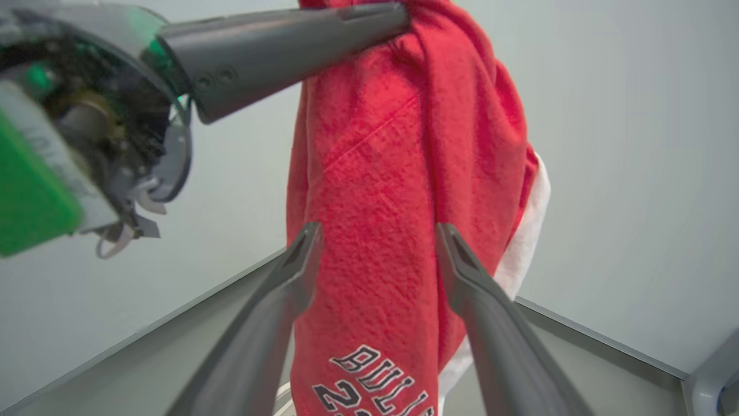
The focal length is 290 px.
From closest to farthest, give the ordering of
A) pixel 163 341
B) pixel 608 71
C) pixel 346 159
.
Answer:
pixel 346 159, pixel 608 71, pixel 163 341

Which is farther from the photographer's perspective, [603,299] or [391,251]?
[603,299]

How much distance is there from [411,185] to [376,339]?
72 mm

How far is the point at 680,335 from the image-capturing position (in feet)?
1.625

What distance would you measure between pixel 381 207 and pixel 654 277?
2.123 ft

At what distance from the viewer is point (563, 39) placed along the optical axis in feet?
1.481

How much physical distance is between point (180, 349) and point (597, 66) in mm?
947

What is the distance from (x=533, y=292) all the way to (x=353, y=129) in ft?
2.259

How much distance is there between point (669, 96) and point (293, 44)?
58.0 centimetres

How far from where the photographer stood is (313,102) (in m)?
0.123

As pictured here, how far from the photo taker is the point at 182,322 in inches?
25.55

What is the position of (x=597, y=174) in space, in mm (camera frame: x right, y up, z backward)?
(409, 58, -493)

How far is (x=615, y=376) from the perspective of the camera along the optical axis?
1.959ft

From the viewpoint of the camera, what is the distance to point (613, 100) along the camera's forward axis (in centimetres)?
44.4

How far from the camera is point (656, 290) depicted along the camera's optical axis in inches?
19.58

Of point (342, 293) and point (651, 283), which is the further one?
point (651, 283)

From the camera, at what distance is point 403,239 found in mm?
126

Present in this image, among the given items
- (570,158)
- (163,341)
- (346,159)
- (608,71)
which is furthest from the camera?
(163,341)

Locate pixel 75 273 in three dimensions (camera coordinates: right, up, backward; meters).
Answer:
(-0.478, -0.107, -0.440)

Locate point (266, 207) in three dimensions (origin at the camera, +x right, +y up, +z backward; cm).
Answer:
(-25.6, 0.0, -71.0)

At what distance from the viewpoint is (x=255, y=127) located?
60.5cm

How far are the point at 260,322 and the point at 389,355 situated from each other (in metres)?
0.083

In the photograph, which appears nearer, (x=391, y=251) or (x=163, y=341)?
(x=391, y=251)
